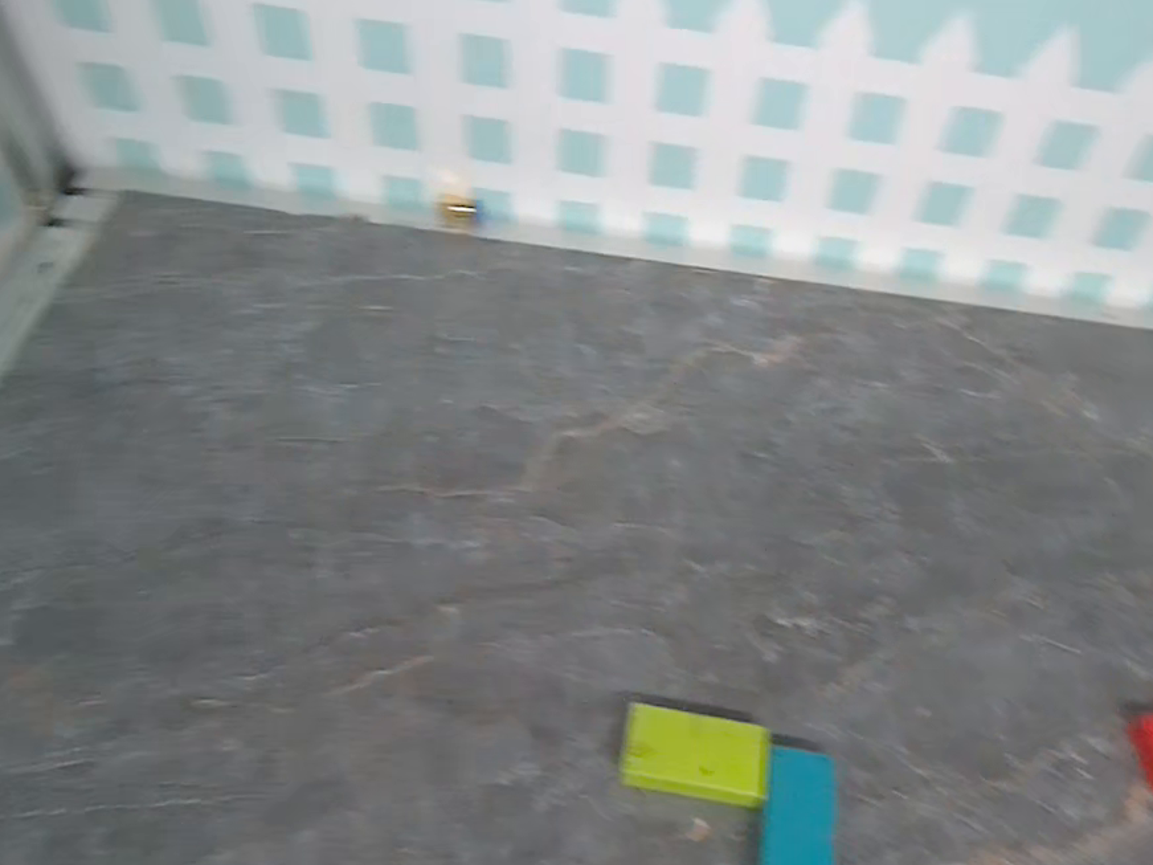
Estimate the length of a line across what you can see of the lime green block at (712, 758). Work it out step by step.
Real size ~ 6.2 cm
Edge pixels: (624, 742), (767, 768)
Size in the image = sqrt((767 - 624)**2 + (768 - 742)**2) = 145 px
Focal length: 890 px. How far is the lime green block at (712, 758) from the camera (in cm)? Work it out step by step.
Depth = focal length * real size / size in the image = 890 * 6.2 / 145 = 38.1 cm
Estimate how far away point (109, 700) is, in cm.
38.0
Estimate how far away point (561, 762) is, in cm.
38.6
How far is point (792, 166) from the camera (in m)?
0.574
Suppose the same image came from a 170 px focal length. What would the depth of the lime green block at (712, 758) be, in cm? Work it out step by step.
Depth = focal length * real size / size in the image = 170 * 6.2 / 145 = 7.3 cm
